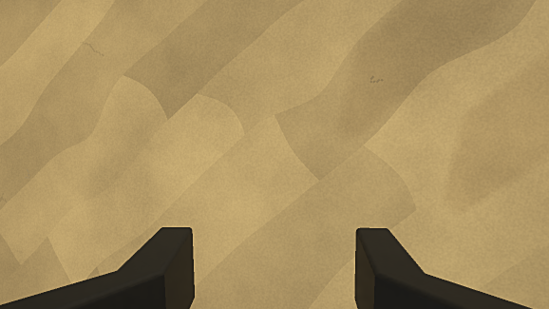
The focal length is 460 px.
Estimate the true distance between the point at [76, 250] and the point at [416, 221].
Answer:
Around 0.141 meters
If I drew a straight line from the point at [409, 147] to the point at [319, 26], how long would it be?
Answer:
Around 0.054 meters
depth of the point at [35, 160]
Answer:
Around 0.211 meters
